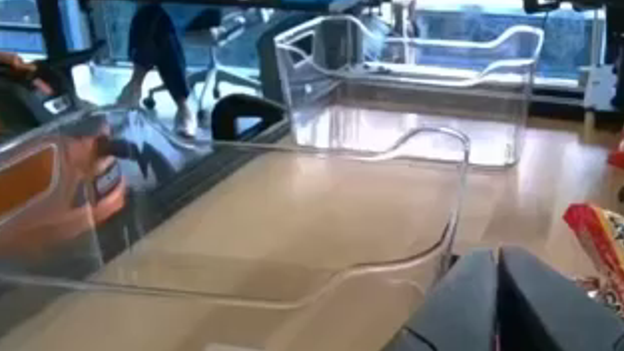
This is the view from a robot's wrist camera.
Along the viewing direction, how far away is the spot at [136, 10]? around 117.9 inches
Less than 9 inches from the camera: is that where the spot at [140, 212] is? no
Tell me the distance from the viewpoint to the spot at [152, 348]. around 15.2 inches
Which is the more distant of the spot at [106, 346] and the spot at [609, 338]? the spot at [106, 346]
